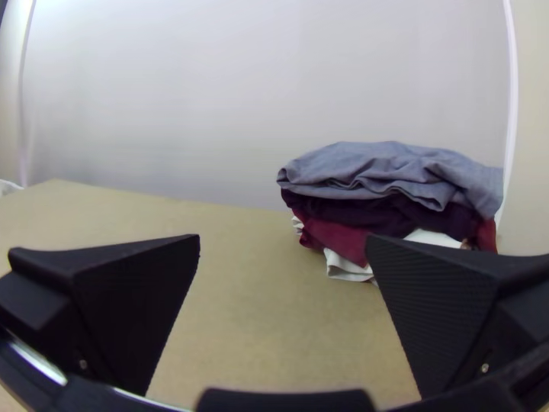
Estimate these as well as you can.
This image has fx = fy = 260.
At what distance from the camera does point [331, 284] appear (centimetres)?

32 centimetres

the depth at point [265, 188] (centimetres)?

64 centimetres

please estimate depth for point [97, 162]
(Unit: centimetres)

71 centimetres

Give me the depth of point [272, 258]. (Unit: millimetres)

389 millimetres

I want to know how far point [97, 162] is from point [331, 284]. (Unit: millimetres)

796 millimetres

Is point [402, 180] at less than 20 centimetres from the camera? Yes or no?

no

